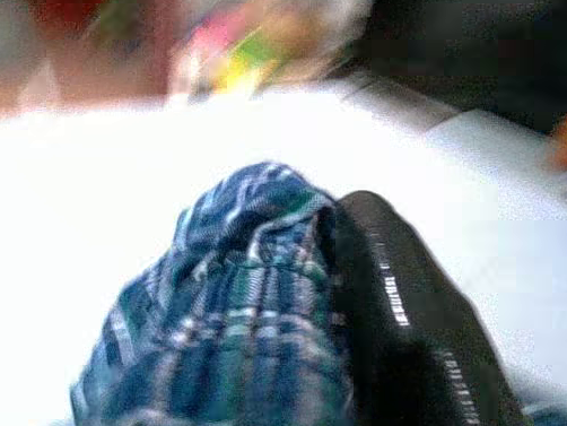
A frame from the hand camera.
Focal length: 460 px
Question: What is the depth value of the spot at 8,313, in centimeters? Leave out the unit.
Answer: 24.1

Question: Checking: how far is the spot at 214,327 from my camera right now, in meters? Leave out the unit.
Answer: 0.068

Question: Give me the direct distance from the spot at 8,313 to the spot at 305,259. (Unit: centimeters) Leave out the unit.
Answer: 23.0

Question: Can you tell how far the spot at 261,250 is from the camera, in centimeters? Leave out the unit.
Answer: 7.6

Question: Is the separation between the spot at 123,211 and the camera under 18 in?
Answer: Yes

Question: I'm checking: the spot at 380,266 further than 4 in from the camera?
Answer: No

